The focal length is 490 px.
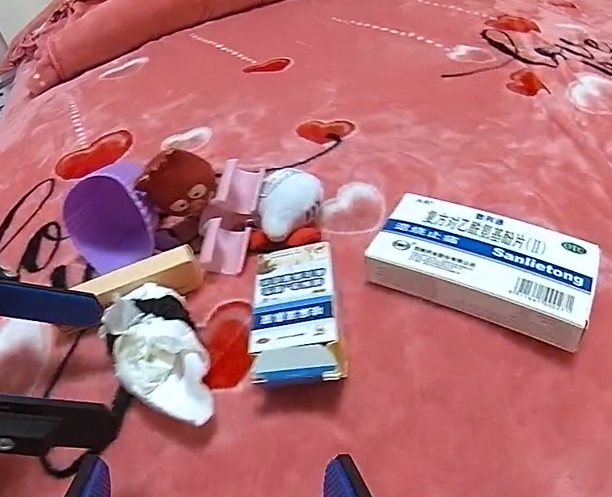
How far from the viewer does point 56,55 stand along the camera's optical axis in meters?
0.742

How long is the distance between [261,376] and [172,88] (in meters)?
0.474

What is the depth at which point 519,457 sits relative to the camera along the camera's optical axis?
173 millimetres

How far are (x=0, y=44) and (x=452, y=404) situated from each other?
2.096 metres

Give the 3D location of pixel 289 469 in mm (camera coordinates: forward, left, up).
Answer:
(179, 4, -86)

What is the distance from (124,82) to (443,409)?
24.62 inches

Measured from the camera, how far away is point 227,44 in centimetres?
67.8

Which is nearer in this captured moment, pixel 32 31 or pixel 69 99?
pixel 69 99

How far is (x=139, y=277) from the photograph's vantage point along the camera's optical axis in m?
0.253

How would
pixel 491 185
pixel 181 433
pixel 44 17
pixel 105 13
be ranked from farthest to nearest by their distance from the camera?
pixel 44 17
pixel 105 13
pixel 491 185
pixel 181 433

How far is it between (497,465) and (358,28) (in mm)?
609

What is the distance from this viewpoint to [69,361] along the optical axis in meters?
0.242

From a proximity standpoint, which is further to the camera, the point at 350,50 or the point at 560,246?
the point at 350,50

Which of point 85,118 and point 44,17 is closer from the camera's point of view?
point 85,118

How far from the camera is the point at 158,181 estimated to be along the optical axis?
0.903 ft

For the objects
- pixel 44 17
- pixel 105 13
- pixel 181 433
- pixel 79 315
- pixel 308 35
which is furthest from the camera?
pixel 44 17

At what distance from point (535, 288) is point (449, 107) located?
0.243 metres

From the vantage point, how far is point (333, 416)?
0.195 metres

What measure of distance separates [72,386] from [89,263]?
10.8 centimetres

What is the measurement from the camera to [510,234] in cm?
23.1

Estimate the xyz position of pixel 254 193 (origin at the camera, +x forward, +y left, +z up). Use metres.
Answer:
(0.293, 0.030, 0.033)

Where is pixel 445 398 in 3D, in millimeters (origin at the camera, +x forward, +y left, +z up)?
(195, -60, -60)

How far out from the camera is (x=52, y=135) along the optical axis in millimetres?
540
